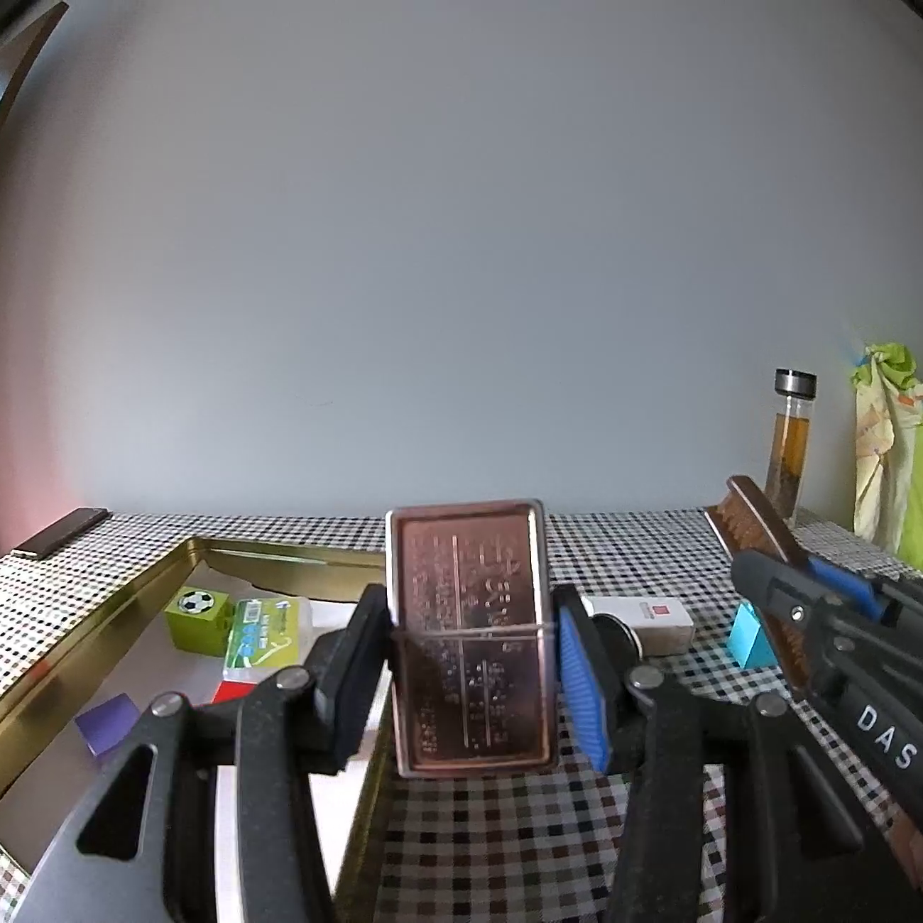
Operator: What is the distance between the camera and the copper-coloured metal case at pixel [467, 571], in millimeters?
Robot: 108 millimeters
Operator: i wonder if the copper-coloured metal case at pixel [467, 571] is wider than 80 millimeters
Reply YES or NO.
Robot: NO
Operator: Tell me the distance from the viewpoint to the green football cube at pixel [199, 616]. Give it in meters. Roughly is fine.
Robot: 0.22 meters
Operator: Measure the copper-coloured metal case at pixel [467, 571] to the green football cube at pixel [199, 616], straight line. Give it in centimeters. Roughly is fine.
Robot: 21 centimeters
